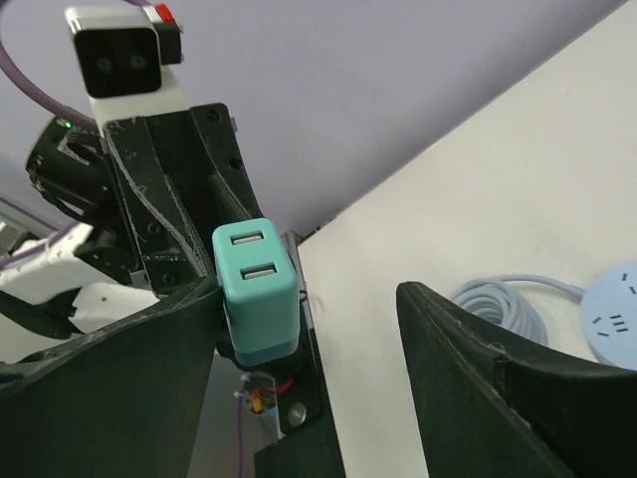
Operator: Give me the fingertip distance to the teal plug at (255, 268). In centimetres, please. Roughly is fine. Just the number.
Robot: 2
